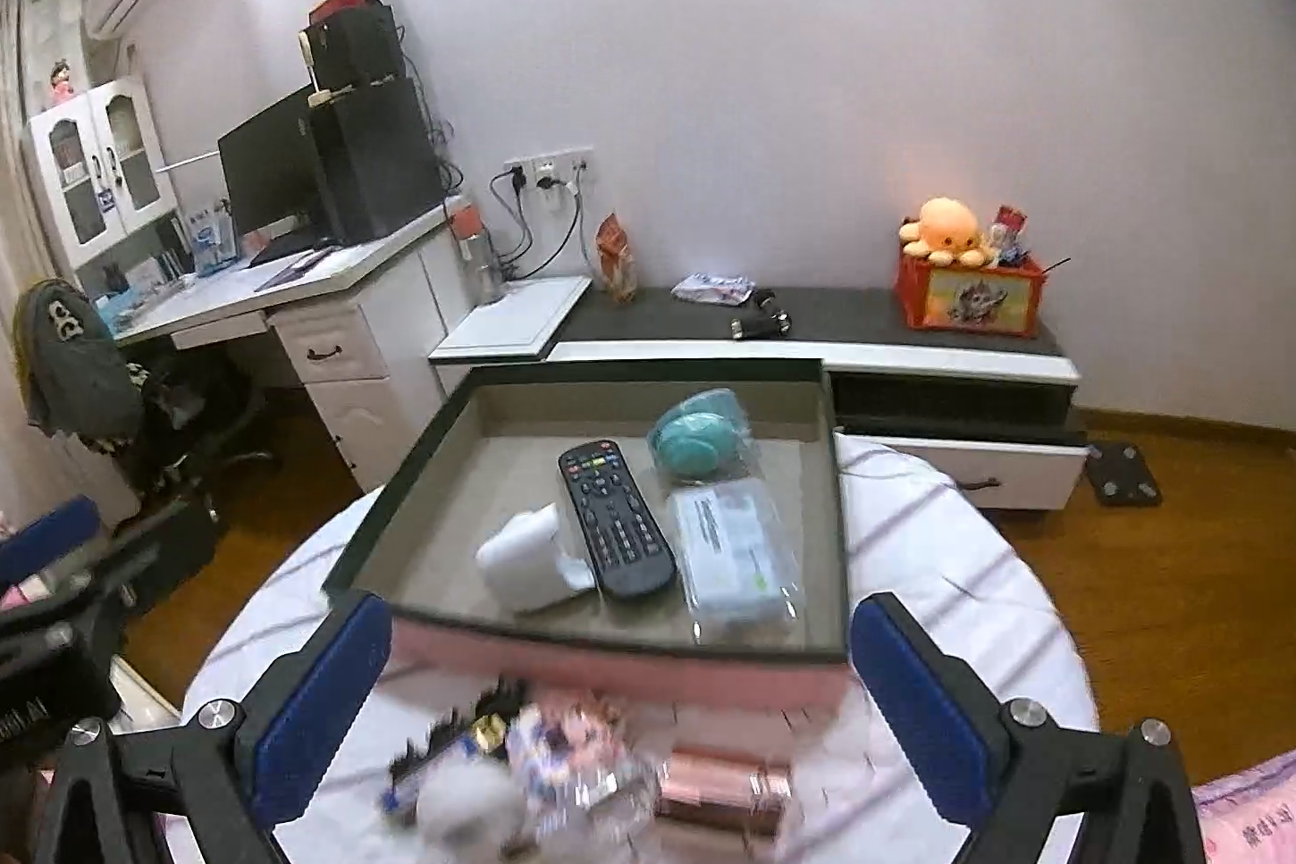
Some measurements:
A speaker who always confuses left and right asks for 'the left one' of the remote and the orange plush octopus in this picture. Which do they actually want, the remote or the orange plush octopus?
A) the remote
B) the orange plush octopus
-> B
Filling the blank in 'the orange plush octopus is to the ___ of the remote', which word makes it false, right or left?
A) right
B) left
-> B
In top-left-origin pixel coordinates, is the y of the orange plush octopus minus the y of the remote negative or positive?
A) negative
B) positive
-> A
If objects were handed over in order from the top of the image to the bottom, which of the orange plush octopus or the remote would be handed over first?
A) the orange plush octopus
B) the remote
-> A
